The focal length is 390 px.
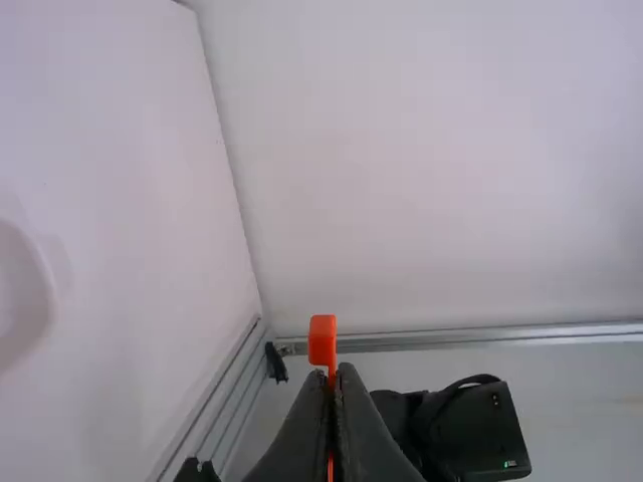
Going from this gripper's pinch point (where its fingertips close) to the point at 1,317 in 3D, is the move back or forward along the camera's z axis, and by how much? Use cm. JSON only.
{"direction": "forward", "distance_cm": 26.3}

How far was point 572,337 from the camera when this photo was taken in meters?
0.85

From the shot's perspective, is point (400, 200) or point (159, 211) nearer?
point (159, 211)

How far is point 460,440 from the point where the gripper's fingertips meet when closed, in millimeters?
215

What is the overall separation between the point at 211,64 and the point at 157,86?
0.758 feet

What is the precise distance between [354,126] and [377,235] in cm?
24.7

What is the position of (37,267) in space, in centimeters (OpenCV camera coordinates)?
(-27.2, 2.1, 36.1)

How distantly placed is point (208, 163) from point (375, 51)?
402 mm

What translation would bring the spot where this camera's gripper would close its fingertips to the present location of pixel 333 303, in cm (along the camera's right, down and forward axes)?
(0.7, 11.1, 87.8)

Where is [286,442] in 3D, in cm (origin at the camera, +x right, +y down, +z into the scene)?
(-0.7, 3.0, 6.0)

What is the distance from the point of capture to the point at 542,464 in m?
1.00

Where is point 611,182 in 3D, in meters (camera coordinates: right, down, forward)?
(0.571, -0.127, 0.788)

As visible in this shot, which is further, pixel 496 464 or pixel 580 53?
pixel 580 53

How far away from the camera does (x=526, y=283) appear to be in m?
0.88

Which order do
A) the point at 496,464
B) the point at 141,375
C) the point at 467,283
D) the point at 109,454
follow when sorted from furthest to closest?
the point at 467,283, the point at 141,375, the point at 109,454, the point at 496,464

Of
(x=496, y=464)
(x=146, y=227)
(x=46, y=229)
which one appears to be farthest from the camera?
(x=146, y=227)

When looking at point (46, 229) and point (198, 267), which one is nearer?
point (46, 229)

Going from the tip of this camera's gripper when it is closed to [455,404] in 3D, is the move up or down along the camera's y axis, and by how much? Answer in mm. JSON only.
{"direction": "down", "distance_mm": 77}

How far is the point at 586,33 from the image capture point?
71.2 centimetres

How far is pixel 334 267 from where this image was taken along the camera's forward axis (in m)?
0.94

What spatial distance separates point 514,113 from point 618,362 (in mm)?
619

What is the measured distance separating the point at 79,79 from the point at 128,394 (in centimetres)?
40.6

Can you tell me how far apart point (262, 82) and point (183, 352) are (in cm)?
56.5

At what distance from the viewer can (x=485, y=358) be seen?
3.038ft

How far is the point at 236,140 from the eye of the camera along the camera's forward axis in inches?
34.67

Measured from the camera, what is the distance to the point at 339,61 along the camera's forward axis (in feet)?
2.60

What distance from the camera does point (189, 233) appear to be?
70.1 cm
